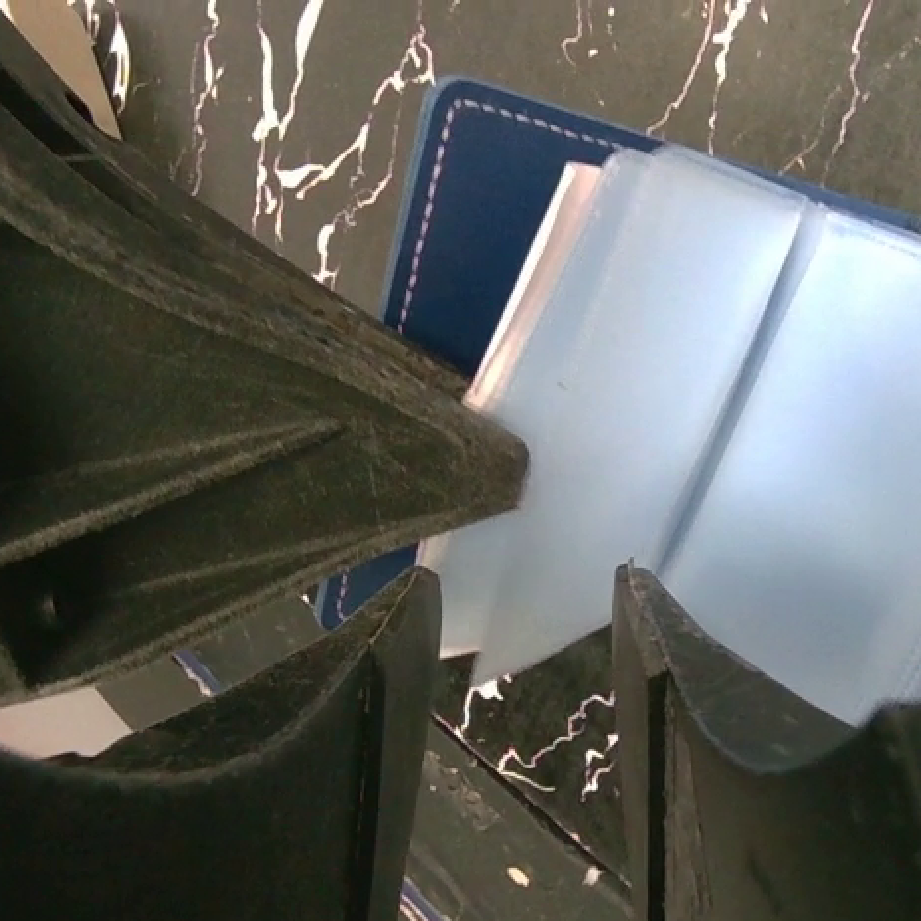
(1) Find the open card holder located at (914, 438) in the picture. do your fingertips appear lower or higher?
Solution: lower
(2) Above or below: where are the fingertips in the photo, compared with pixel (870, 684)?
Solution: above
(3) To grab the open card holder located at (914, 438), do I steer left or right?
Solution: right
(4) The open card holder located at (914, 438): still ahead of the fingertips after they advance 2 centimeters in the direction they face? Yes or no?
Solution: no
